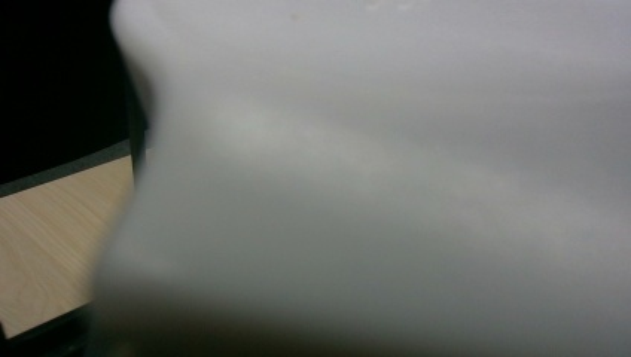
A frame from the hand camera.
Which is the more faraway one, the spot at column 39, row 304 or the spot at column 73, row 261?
spot at column 73, row 261
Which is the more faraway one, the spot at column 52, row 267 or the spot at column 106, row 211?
spot at column 106, row 211
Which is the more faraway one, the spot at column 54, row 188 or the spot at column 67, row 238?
spot at column 54, row 188
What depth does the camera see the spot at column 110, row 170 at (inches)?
20.0
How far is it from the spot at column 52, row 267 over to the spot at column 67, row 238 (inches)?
1.7
